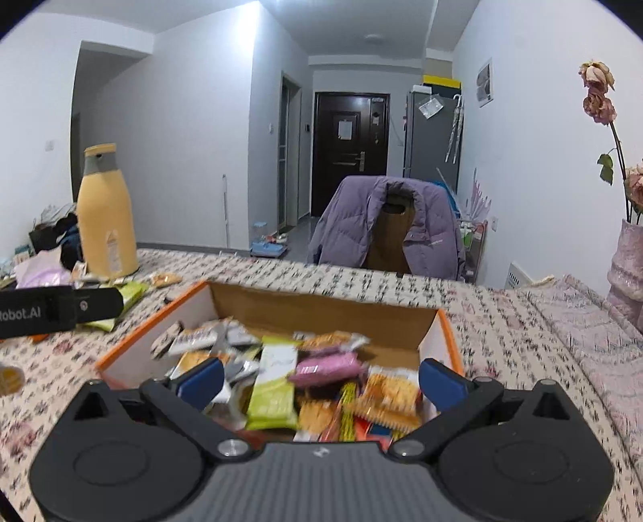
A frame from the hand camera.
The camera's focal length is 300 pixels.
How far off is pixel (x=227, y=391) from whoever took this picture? The depth is 24.5cm.
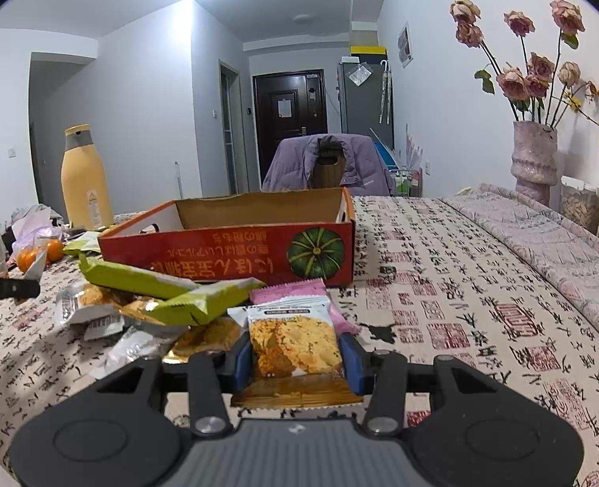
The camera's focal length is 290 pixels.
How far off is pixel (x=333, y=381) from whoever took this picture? The depth is 11.0cm.
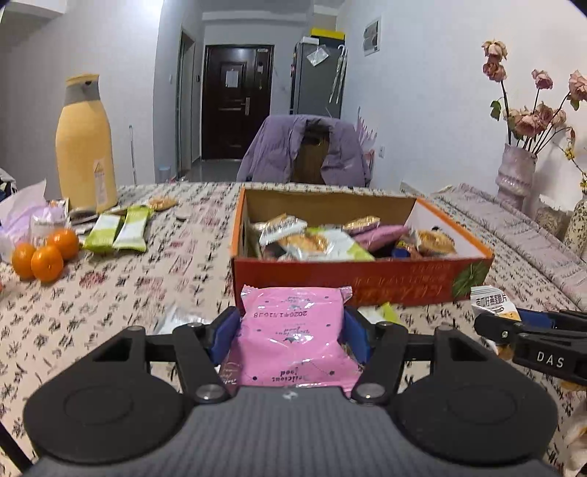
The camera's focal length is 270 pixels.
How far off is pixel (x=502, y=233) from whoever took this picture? The depth is 52.6cm.
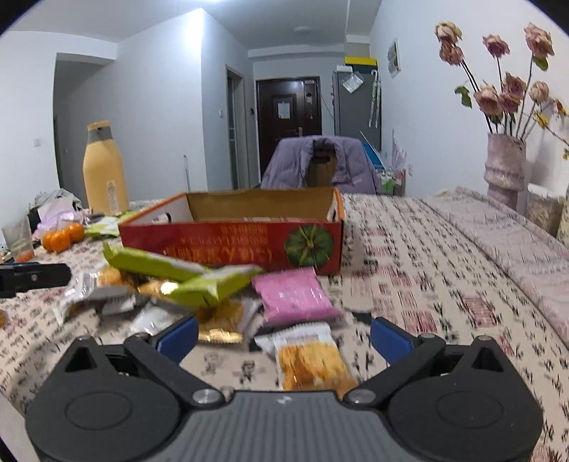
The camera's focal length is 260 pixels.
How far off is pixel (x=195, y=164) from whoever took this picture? The depth is 275.2cm.
